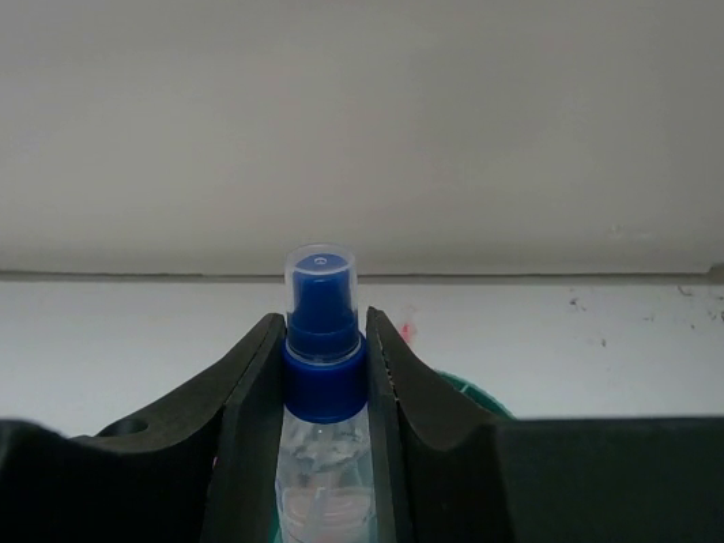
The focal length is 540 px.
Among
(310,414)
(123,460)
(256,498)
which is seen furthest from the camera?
(310,414)

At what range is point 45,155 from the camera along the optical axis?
1.722 ft

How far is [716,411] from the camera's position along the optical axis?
0.339 metres

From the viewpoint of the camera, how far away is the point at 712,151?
37.3 centimetres

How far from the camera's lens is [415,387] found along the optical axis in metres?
0.092

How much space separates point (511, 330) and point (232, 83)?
294mm

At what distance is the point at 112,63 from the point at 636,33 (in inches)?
15.57

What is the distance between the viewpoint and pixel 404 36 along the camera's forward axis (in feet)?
1.208

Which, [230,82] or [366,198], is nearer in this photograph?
[230,82]

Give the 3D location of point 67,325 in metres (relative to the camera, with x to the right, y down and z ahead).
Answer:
(-0.302, 0.056, 0.541)

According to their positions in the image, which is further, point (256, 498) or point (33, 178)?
point (33, 178)

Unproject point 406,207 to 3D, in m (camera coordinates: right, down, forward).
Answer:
(0.038, -0.055, 0.464)

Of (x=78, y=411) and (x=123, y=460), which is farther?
(x=78, y=411)

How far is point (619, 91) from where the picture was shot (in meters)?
0.361

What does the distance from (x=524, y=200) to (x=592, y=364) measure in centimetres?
13.5

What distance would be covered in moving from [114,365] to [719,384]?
1.545ft

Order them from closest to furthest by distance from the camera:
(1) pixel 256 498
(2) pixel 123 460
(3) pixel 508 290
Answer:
(2) pixel 123 460 < (1) pixel 256 498 < (3) pixel 508 290

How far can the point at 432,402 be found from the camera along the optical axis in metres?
0.085

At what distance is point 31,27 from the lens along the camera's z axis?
16.99 inches

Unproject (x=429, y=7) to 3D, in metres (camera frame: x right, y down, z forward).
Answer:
(0.045, -0.176, 0.353)

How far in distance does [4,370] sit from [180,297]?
0.581ft

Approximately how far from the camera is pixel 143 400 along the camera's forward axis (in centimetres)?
44.1

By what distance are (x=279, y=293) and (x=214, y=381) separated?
421 millimetres
